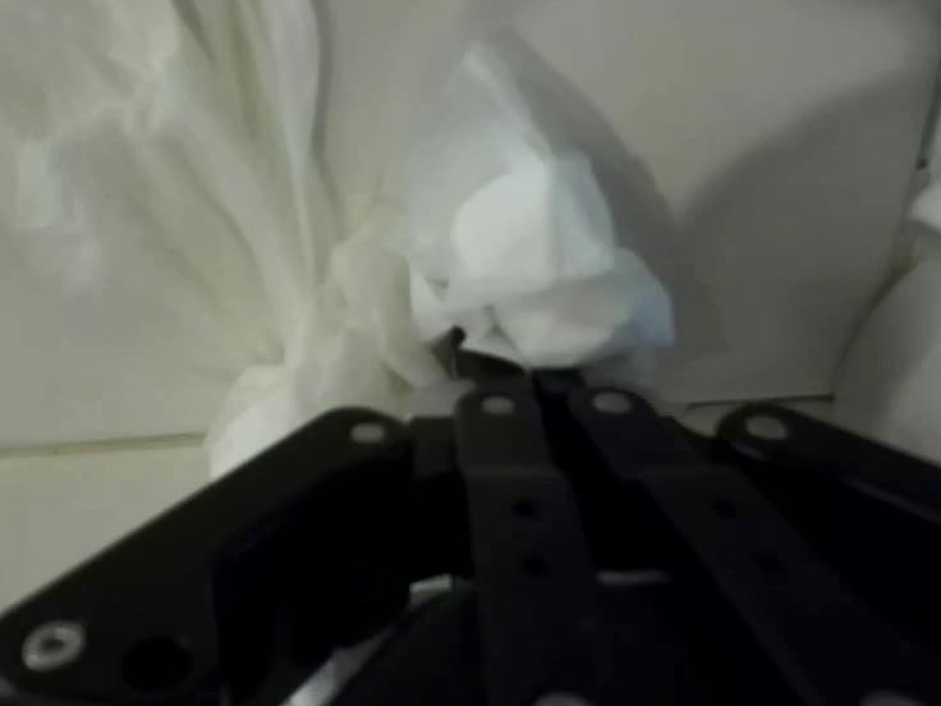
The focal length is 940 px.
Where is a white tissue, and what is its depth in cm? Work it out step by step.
Pixel: (528, 279)
Endpoints: (431, 120), (574, 366)
Apparent size = √((574 - 431)² + (366 - 120)²) = 285 px
True size ≈ 4.6 cm
Depth = focal length × true size / apparent size = 940 × 4.6 / 285 = 15.2 cm
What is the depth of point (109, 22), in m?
0.15
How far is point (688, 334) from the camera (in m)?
0.18
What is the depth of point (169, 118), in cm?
15.7
